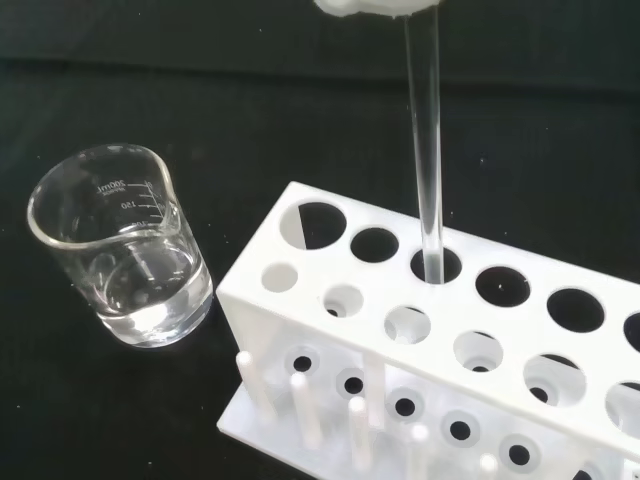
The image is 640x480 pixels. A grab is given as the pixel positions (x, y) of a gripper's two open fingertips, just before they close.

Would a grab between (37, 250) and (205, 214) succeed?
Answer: Yes

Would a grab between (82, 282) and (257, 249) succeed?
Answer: No

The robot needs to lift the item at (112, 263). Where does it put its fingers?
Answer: [[34, 273], [199, 191]]

